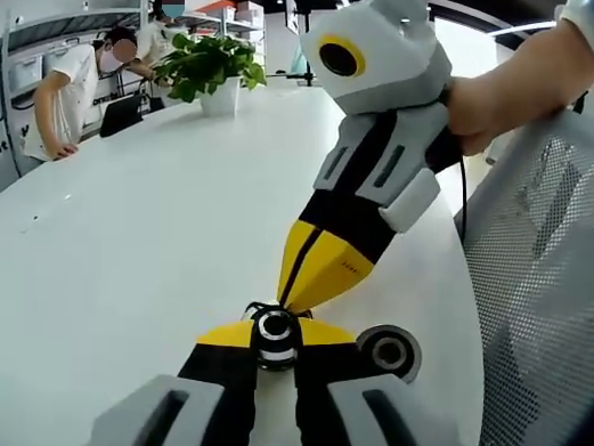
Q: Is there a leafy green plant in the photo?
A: Yes, a leafy green plant stands in the background.
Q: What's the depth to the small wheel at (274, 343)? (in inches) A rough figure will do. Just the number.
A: 5
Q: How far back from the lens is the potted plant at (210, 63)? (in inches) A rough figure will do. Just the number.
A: 23
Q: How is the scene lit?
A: Brightly lit, with washed-out highlights
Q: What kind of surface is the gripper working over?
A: It is working over a smooth white tabletop.
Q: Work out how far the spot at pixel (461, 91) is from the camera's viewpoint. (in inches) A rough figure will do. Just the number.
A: 4
